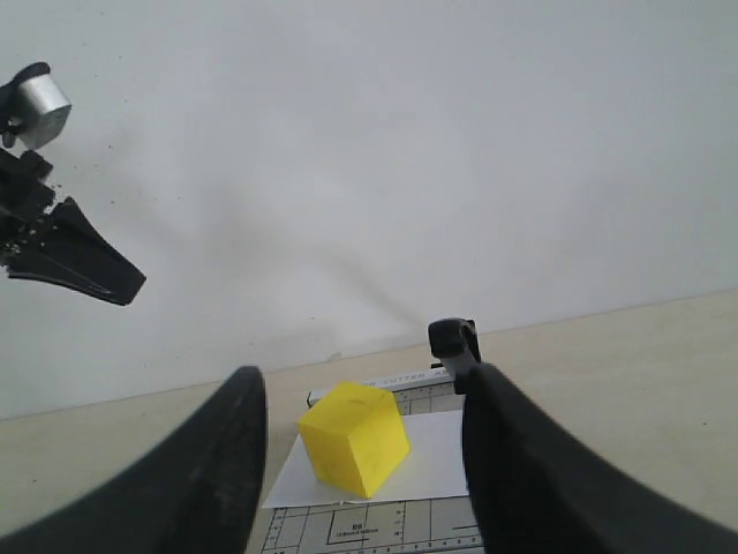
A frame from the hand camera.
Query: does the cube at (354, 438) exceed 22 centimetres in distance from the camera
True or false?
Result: True
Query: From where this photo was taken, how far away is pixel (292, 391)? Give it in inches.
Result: 28.7 inches
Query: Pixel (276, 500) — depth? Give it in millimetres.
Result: 489 millimetres
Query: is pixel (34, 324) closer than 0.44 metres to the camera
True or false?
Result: False
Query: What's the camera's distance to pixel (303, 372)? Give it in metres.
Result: 0.771 metres
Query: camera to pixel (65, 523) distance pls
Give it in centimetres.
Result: 6.5 centimetres
